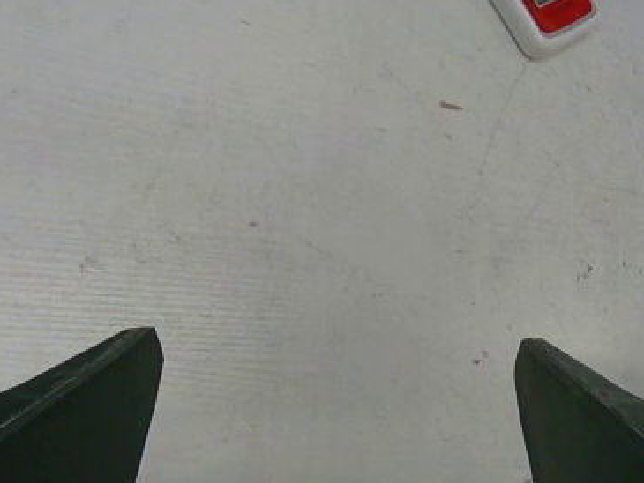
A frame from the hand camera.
depth of the spot at pixel (528, 89)
A) 375 millimetres
B) 190 millimetres
C) 743 millimetres
Answer: A
Less than 180 millimetres between the lens and the spot at pixel (415, 318)?
A) Yes
B) No
Answer: B
How much distance separates the camera from the spot at pixel (489, 423)?
A) 326 millimetres
B) 660 millimetres
C) 463 millimetres
Answer: A
what depth is the spot at pixel (103, 18) at
A) 319 millimetres
B) 684 millimetres
Answer: A
How far off is the spot at pixel (173, 422) from whoever took this picture?
A) 173 millimetres
B) 104 millimetres
C) 288 millimetres
D) 479 millimetres
Answer: C
